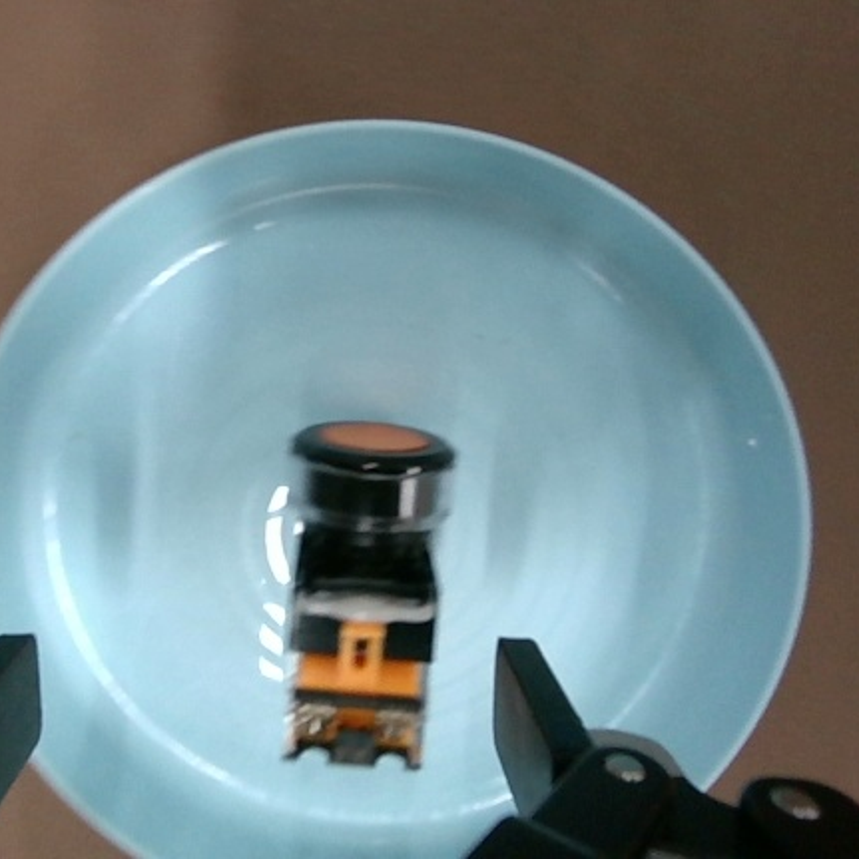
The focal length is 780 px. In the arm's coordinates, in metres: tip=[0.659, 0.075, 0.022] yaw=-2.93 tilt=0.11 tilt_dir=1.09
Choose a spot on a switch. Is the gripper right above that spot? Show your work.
Switch: at (365, 582)
Going straight down, the gripper lands at: (280, 634)
Error right in the picture ≈ 0.021 m
Error up in the picture ≈ 0.026 m
Picture right, in the arm's axes = (cos(yaw), sin(yaw)) = (cos(-2.93), sin(-2.93)) = (-0.978, -0.210)
Picture up, in the arm's axes = (-sin(yaw), cos(yaw)) = (0.210, -0.978)
Move = error right × picture right + error up × picture up = 0.021 × (-0.978, -0.210) + 0.026 × (0.210, -0.978) = (-0.015, -0.030) m
Target = tip + move = (0.659, 0.075) + (-0.015, -0.030) = (0.644, 0.045) m
Distance to move = √((-0.015)² + (-0.030)²) = 0.034 m
Lined up (within 0.02 m)? 0.034 ≥ 0.02, so no
